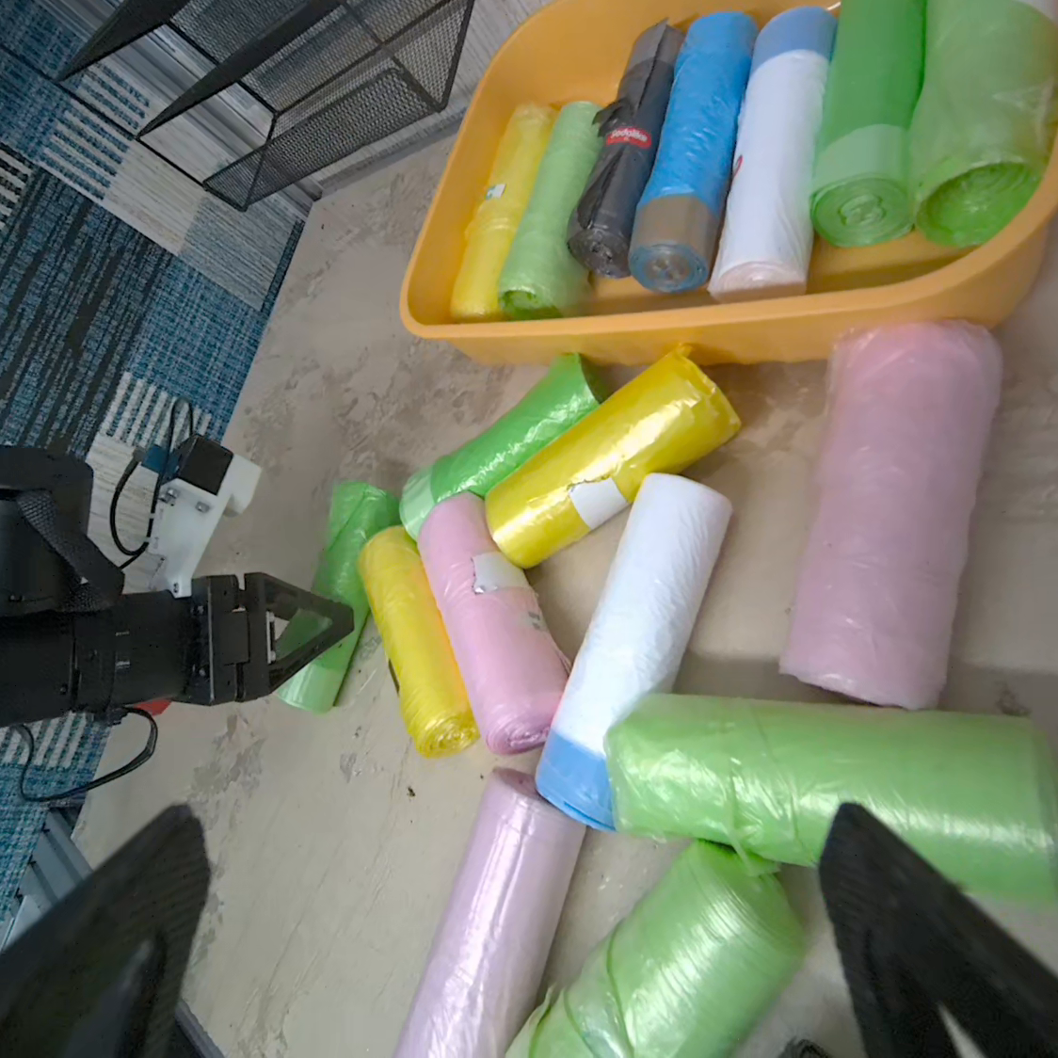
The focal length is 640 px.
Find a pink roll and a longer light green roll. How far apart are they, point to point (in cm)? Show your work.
Pink roll: pixel (913, 377), depth ~ 23.4 cm
Longer light green roll: pixel (857, 177), depth ~ 27.6 cm
Difference in the image plane ~ 8.8 cm
Depth difference = 27.6 - 23.4 = 4.2 cm
Total distance = sqrt(difference in the image plane**2 + depth difference**2) = sqrt(8.8**2 + 4.2**2) = 9.8 cm
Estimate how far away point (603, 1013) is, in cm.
22.5
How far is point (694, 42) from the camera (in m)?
0.37
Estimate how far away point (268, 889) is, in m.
0.42
